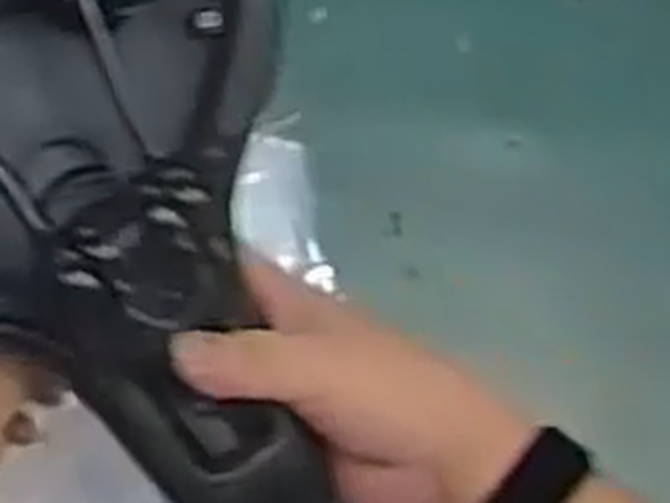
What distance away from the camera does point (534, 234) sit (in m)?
0.750

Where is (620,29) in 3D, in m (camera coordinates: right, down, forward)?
(0.135, -0.107, 0.778)

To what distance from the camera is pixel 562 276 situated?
2.470 feet

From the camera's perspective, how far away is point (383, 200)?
73.0cm

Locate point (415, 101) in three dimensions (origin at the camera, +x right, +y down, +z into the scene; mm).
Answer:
(37, -70, 743)

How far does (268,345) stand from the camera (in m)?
0.512

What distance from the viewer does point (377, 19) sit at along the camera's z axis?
747 mm

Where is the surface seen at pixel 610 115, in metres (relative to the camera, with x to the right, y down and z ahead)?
(0.128, -0.065, 0.770)

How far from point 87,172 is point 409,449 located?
0.140 metres

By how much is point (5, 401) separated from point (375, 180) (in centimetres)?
25.0

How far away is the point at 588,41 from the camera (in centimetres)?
77.3

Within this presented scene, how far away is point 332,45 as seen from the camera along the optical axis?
0.741 meters

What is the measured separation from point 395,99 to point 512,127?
57mm

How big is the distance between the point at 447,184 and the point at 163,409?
0.839 feet

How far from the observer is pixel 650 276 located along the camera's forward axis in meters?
0.770

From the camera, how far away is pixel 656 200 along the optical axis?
77.1cm
